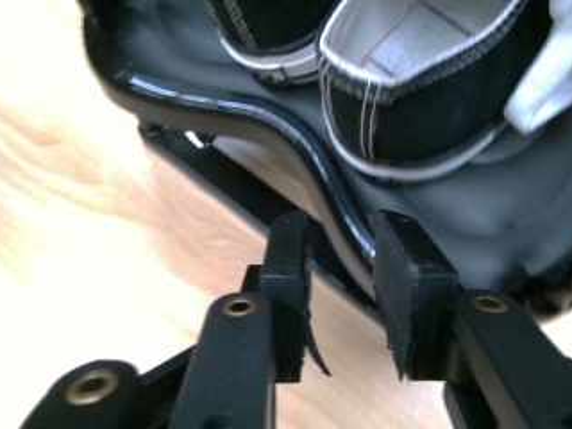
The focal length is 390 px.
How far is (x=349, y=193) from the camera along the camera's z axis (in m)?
0.165

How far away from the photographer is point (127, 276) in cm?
26.2

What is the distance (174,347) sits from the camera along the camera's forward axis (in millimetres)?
242

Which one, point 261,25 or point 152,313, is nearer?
point 261,25

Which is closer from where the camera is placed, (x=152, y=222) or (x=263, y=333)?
(x=263, y=333)

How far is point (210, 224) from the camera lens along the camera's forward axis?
0.277 m

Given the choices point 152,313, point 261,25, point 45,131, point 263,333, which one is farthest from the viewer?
point 45,131

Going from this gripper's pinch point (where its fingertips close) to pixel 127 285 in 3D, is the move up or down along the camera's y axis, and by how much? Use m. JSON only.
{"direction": "down", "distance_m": 0.040}

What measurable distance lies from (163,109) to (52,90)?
0.200 m

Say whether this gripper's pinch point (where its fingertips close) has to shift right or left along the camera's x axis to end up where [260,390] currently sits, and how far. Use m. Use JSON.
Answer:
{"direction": "left", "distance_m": 0.019}

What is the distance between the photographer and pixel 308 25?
6.23 inches

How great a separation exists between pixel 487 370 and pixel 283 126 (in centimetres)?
14.0

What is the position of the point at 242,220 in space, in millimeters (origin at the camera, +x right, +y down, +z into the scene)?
(-30, 4, 277)

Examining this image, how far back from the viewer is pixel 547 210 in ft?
0.511

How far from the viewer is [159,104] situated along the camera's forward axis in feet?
0.613

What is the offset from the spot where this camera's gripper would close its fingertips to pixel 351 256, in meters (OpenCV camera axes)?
(0.012, 0.011, 0.052)

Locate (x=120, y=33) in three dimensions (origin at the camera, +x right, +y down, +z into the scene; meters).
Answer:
(-0.088, -0.097, 0.212)

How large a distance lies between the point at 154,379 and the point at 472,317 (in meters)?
0.053

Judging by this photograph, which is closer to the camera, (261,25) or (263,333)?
(263,333)

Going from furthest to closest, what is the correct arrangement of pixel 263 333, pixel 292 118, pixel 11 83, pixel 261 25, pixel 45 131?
pixel 11 83 > pixel 45 131 > pixel 292 118 > pixel 261 25 > pixel 263 333

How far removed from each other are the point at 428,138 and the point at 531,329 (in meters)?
0.107

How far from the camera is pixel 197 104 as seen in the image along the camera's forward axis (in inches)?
7.29

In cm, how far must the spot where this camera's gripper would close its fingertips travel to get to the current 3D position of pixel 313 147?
6.9

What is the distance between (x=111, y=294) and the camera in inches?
10.12

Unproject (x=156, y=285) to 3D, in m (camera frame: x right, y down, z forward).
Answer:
(-0.084, 0.046, 0.259)

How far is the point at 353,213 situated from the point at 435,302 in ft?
0.302

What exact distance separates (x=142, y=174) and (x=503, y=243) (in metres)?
0.244
